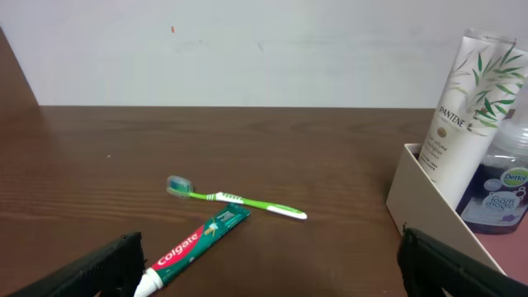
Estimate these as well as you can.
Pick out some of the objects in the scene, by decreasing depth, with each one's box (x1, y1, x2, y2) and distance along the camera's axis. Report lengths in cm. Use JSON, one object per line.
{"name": "green and white toothbrush", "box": [167, 176, 307, 219], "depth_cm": 35.6}
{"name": "white box", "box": [386, 144, 506, 274], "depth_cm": 27.3}
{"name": "Colgate toothpaste tube", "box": [134, 203, 251, 297], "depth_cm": 25.6}
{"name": "white Pantene bottle", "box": [419, 30, 528, 210], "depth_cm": 21.0}

